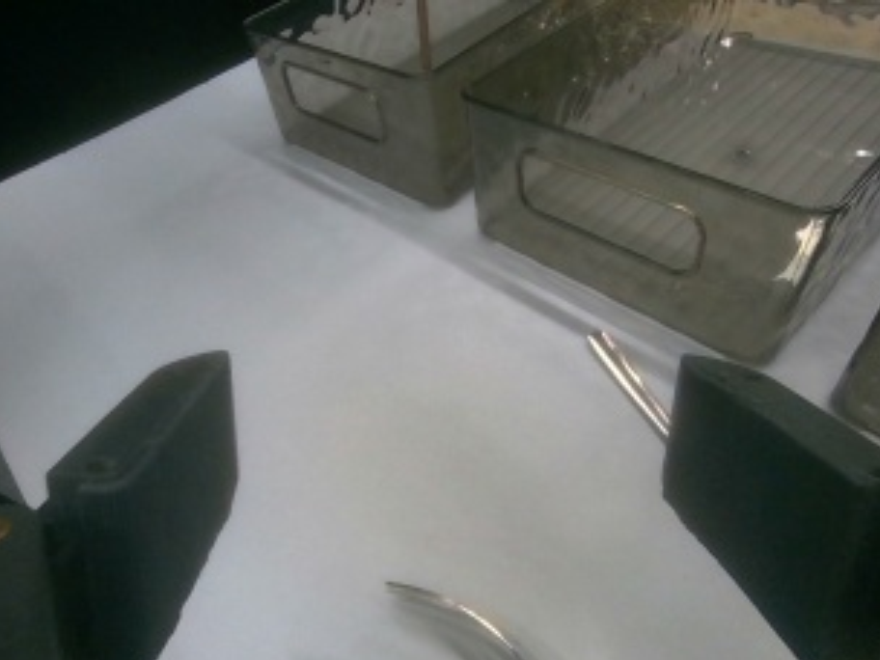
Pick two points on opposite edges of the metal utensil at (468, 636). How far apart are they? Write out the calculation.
True size ≈ 1.4 cm
Edge pixels: (454, 653), (484, 618)
Size in pixels = √((484 - 454)² + (653 - 618)²) = 46 px
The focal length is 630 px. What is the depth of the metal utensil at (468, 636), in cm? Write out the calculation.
Distance from the camera = focal length × true size / size in pixels = 630 × 1.4 / 46 = 19.2 cm
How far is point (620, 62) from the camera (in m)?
0.35
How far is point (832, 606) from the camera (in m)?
0.07
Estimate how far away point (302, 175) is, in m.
0.39
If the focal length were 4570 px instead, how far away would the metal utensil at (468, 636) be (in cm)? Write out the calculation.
Distance from the camera = focal length × true size / size in pixels = 4570 × 1.4 / 46 = 139.1 cm
